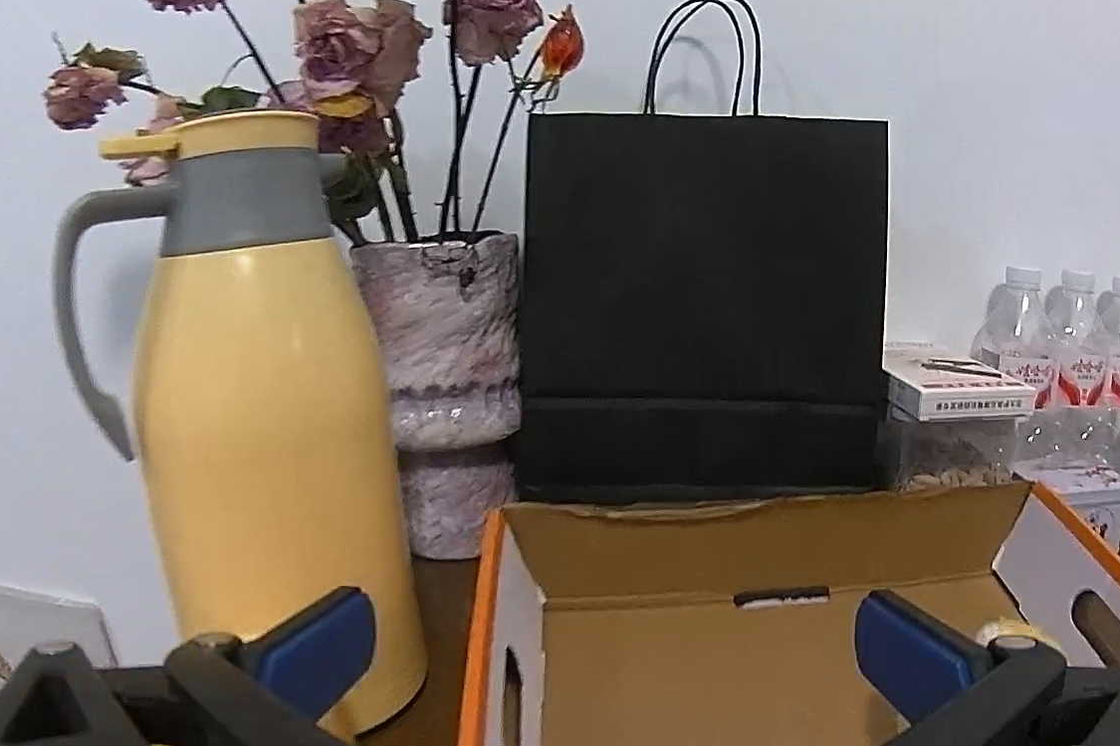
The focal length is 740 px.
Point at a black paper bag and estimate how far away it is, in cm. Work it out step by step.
Location: (702, 261)
Endpoints: (524, 246), (885, 254)
Size in the image = sqrt((885 - 524)^2 + (254 - 246)^2) = 361 px
Real size: about 24.7 cm
Depth = focal length * real size / size in the image = 740 * 24.7 / 361 = 50.6 cm
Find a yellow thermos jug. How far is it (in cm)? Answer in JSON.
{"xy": [259, 373], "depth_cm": 29.6}
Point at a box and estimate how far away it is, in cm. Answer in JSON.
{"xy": [646, 648], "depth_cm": 38.7}
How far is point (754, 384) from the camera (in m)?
0.51
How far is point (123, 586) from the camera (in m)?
0.70
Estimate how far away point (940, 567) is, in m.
0.43
